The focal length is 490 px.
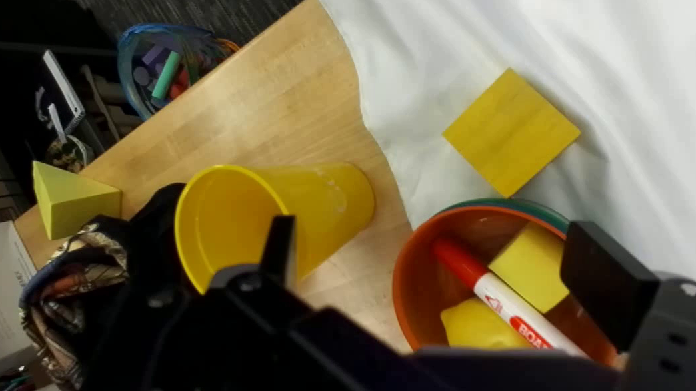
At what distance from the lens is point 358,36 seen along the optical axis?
13.58 inches

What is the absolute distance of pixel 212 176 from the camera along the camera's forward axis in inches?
10.71

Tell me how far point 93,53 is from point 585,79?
151.5cm

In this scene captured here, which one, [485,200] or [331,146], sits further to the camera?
[331,146]

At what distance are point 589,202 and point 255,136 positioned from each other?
0.254m

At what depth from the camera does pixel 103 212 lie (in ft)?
1.587

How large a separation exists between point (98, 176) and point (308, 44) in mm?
289

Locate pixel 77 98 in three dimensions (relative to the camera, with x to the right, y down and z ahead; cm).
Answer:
(-73.5, -26.3, 131.7)

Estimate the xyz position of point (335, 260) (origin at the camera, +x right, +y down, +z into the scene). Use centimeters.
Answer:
(-1.0, 5.1, 39.0)

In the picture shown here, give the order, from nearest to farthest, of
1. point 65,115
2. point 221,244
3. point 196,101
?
point 221,244, point 196,101, point 65,115

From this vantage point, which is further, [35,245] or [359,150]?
[35,245]

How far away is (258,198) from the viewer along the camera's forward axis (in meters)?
0.327

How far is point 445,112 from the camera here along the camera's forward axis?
0.321 metres

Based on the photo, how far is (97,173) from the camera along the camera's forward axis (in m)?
0.512

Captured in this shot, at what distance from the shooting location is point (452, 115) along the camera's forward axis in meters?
0.320

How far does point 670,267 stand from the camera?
27.0 cm

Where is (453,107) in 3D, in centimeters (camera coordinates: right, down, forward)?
(6.9, -5.8, 31.8)

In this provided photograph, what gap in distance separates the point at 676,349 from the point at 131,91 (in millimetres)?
1575

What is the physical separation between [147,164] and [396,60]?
27.6 cm

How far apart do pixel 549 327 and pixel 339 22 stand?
0.241 m

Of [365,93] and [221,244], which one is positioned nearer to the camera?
[221,244]

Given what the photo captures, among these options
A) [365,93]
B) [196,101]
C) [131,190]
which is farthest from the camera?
[131,190]

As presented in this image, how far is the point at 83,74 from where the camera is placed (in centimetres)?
143.7
